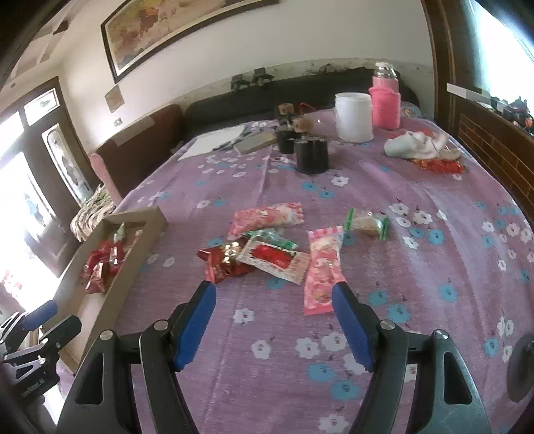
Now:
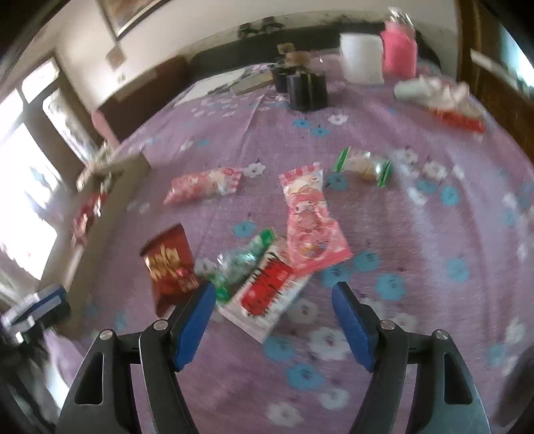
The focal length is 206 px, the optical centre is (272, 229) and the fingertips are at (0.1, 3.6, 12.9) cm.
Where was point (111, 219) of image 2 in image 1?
[133, 270]
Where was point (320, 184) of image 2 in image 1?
[339, 245]
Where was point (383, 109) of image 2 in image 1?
[376, 168]
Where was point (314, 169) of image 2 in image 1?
[337, 231]
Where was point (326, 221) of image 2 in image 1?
[337, 277]
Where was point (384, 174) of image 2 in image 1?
[384, 229]
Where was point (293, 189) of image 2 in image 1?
[317, 246]
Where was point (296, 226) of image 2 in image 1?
[314, 276]
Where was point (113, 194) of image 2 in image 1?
[134, 245]
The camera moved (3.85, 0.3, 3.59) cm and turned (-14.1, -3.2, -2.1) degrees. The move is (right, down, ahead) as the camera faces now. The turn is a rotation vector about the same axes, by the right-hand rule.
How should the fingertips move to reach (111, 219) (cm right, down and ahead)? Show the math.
Same point in image 1: (133, 270)
Lens distortion: too large to triangulate
Estimated depth ≈ 22.0 cm
Right of the camera ≈ -22.3 cm
Down from the camera ≈ -1.4 cm
Offset = (right, down, depth) - fingertips = (-22.3, -1.4, 22.0) - (0.1, 3.6, 12.9) = (-22.4, -5.0, 9.1) cm
Would closing now pinch that exact spot? no
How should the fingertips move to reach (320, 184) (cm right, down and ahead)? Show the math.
Same point in image 1: (339, 245)
Lens distortion: small
Without the rotation = (339, 245) rotated by (14.1, 3.2, 2.1) degrees = (353, 197)
Disparity in x = 353 - 320 = 33 px
Pixels from centre = 353 - 272 = 81 px
Depth = (focal length × move right - pixels from centre × move ahead) / disparity = (206 × 3.85 - 81 × 3.59) / 33 = (793.1 - 290.79) / 33 = 502.31 / 33 = 15.2 cm
Right of the camera ≈ 3.7 cm
Down from the camera ≈ -3.5 cm
Offset = (right, down, depth) - fingertips = (3.7, -3.5, 15.2) - (0.1, 3.6, 12.9) = (3.6, -7.1, 2.3) cm
Would closing now pinch that exact spot? no
